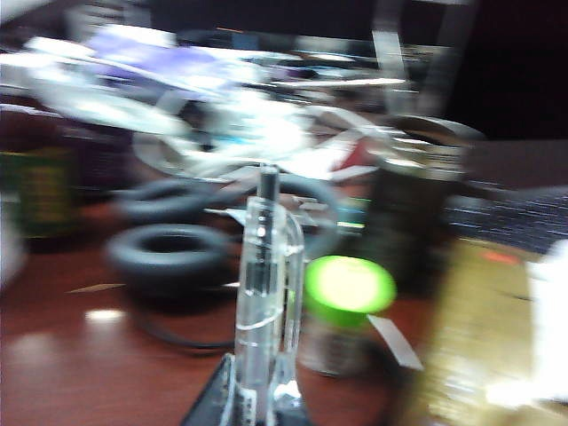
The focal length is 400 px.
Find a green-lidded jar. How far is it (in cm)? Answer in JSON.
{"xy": [348, 288], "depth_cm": 27.4}
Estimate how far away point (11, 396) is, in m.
0.265
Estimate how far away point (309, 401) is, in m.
0.291
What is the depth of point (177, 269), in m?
0.324
